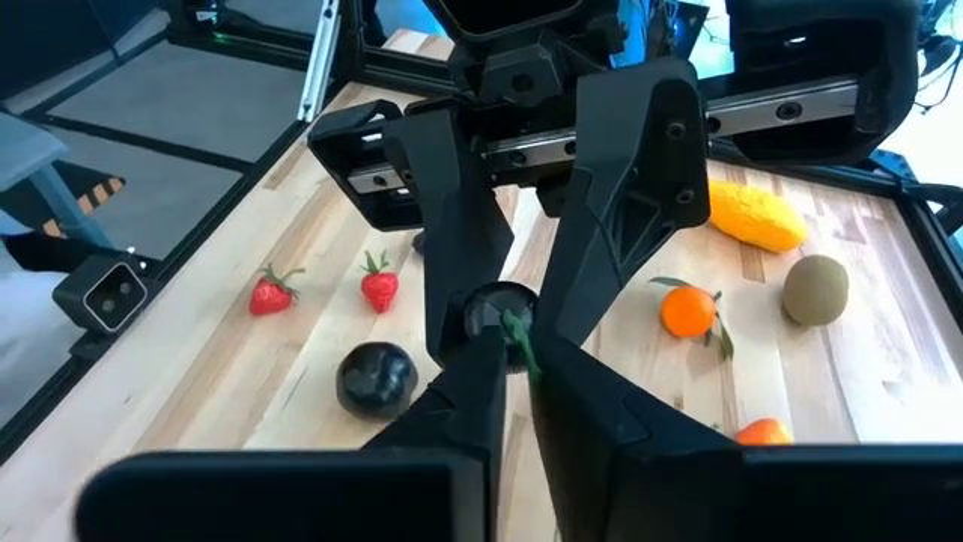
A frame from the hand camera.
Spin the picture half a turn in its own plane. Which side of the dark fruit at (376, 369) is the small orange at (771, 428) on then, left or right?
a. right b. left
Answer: b. left
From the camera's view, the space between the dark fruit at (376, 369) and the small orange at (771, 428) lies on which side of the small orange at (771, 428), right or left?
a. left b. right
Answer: a. left
